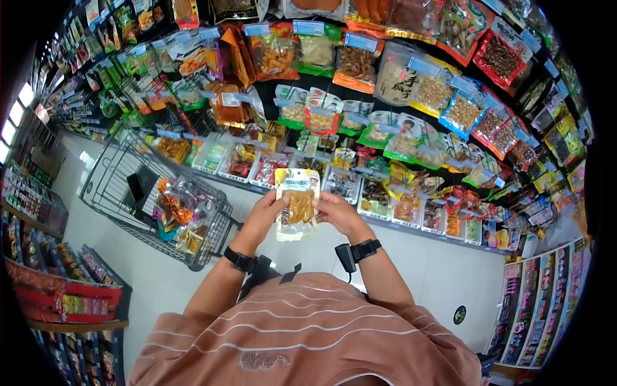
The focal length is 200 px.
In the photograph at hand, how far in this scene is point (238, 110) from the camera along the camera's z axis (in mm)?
911

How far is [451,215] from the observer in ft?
4.042

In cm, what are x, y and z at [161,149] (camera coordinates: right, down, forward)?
(-115.7, -35.1, 137.9)

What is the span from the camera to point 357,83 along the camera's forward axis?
645 millimetres

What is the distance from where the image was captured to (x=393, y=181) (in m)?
1.015

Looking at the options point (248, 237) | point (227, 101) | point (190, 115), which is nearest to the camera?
point (248, 237)

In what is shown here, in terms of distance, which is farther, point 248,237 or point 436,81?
point 436,81

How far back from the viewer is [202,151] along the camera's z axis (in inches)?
54.05

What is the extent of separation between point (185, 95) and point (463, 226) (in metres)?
2.122

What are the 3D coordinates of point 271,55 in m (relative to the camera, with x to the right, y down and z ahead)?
(-0.091, -0.485, 0.586)

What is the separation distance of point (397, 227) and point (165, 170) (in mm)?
1609

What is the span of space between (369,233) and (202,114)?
1232mm

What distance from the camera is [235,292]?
36.3 centimetres

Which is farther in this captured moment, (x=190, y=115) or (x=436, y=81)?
(x=190, y=115)

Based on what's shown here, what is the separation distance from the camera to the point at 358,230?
41.6 centimetres

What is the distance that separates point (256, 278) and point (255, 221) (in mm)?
132

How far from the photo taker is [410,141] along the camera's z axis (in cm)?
78.7

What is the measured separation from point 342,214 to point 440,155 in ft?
2.179

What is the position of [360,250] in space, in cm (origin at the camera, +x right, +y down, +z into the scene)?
(14.0, 13.2, 40.9)

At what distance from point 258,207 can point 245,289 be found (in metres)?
0.188

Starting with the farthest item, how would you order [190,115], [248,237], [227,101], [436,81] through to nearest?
[190,115]
[227,101]
[436,81]
[248,237]

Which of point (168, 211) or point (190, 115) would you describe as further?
point (190, 115)

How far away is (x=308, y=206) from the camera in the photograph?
18.64 inches
